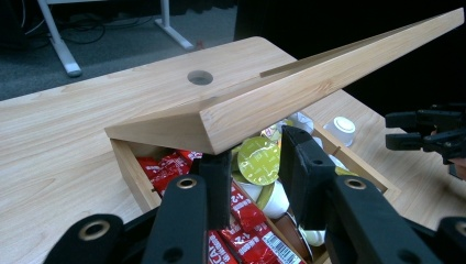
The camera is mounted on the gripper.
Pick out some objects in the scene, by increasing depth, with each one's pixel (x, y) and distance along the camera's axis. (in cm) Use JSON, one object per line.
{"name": "red snack packet", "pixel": [248, 246], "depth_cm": 19.4}
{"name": "red snack packet", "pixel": [244, 210], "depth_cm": 20.7}
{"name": "white plastic cup", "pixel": [315, 238], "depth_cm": 23.8}
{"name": "red snack packet", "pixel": [170, 166], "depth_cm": 25.1}
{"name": "red snack packet", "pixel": [189, 156], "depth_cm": 25.3}
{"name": "white plastic cup", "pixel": [277, 205], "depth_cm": 25.6}
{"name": "white plastic cup", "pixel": [253, 190], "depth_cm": 26.5}
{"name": "white plastic cup", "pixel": [343, 129], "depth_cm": 38.8}

